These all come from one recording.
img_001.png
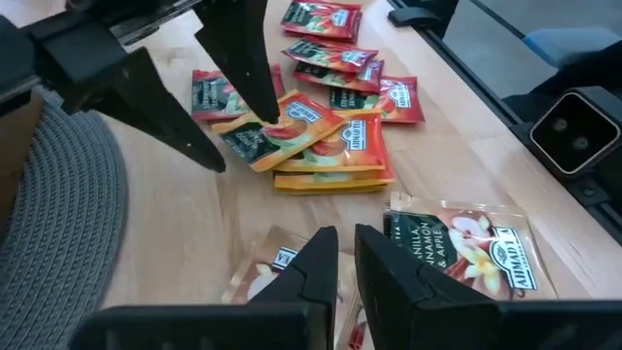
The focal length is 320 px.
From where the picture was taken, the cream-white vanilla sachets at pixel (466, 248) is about 160 mm away.
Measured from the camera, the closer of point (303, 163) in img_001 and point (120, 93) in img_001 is point (120, 93) in img_001.
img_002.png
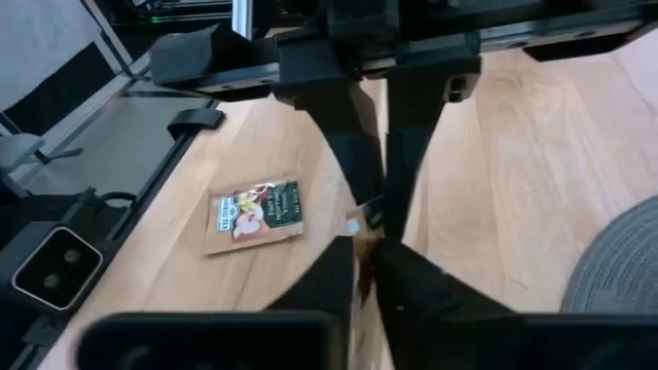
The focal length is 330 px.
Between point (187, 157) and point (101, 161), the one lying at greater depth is point (101, 161).
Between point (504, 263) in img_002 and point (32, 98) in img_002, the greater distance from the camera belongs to point (32, 98) in img_002.
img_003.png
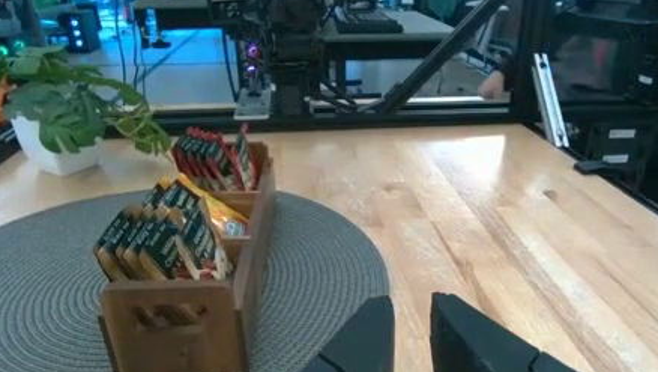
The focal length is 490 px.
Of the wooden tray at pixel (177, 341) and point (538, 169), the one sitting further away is point (538, 169).
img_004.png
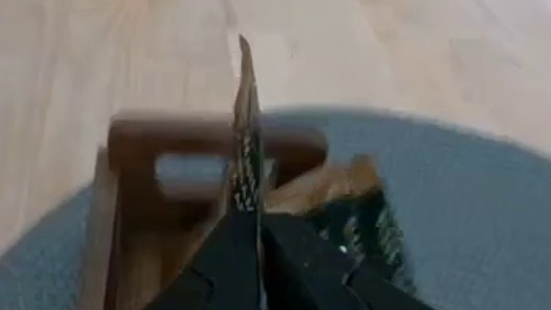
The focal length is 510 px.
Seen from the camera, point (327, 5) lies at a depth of 335 mm.
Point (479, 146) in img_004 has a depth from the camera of 272 mm.
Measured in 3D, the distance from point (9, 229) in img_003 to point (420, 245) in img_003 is 368 mm.
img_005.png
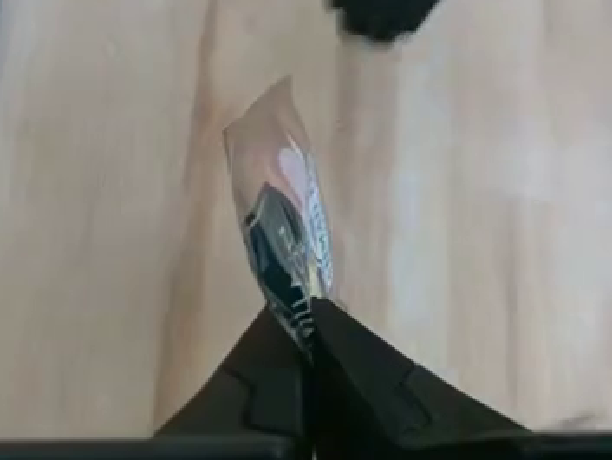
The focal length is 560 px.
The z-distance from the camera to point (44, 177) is 141 mm.
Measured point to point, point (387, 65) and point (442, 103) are 25 mm apart.
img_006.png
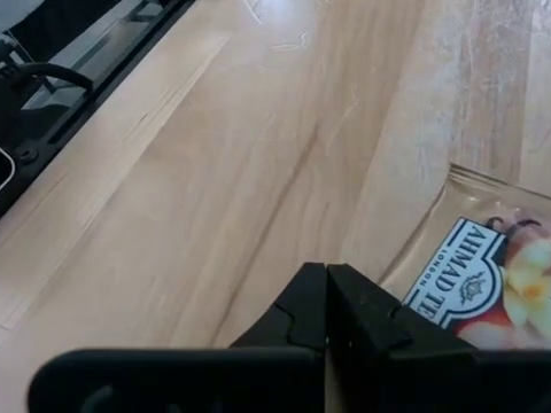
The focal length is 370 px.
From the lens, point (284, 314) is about 70 mm away.
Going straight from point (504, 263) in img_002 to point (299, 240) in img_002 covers 137 mm.
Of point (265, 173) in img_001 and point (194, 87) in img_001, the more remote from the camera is point (194, 87) in img_001.
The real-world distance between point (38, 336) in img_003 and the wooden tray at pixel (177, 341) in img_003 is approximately 112 mm.
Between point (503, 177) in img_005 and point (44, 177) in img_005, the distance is 157 mm.
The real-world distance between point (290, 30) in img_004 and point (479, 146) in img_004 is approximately 124 mm.
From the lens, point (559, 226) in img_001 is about 203 mm away.
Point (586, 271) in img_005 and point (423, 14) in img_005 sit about 150 mm from each other.
